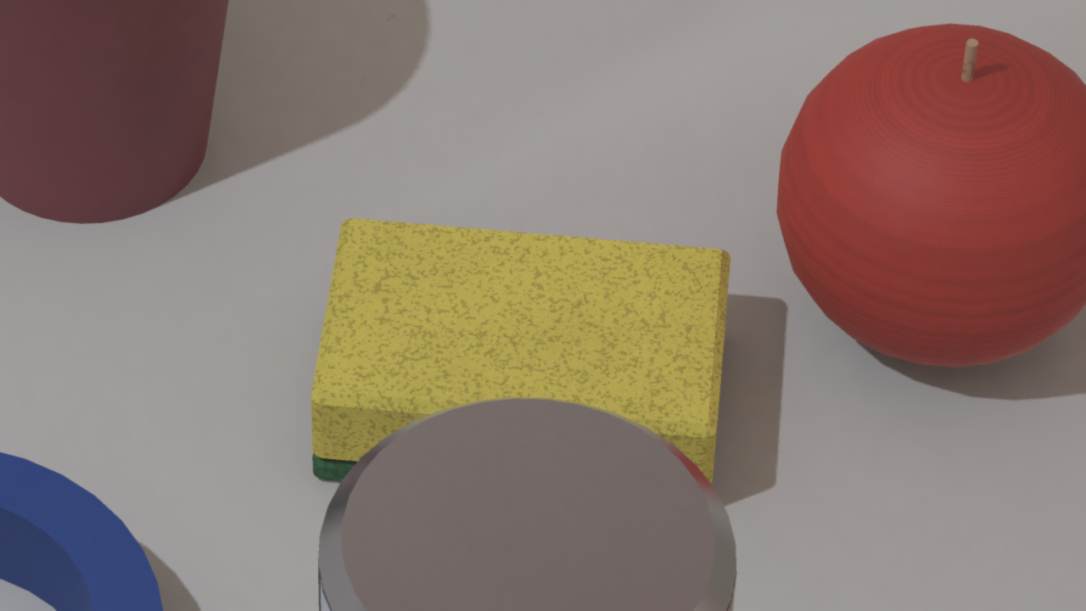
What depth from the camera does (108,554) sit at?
0.815 m

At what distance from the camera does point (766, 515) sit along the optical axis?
0.859m

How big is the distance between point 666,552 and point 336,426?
6.16 inches

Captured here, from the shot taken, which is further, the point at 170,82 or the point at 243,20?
the point at 243,20

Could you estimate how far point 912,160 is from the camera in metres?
0.843

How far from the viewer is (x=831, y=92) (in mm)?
864

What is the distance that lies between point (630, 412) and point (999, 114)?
100mm

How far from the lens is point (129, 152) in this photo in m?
0.896

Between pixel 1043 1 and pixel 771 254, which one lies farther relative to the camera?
pixel 1043 1

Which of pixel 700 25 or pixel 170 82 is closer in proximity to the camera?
pixel 170 82

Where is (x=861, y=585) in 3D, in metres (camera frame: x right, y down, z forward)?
(0.067, 0.059, 0.846)

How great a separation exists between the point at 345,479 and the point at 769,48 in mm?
272

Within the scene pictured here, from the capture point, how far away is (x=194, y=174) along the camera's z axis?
0.924 metres

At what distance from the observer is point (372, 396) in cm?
84.3

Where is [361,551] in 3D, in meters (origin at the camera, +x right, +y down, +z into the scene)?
(-0.032, 0.043, 0.705)

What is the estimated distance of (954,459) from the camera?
87.1 centimetres

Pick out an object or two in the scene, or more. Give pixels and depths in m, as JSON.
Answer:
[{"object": "sponge", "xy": [515, 332], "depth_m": 0.857}]

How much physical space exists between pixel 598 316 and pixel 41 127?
0.132m
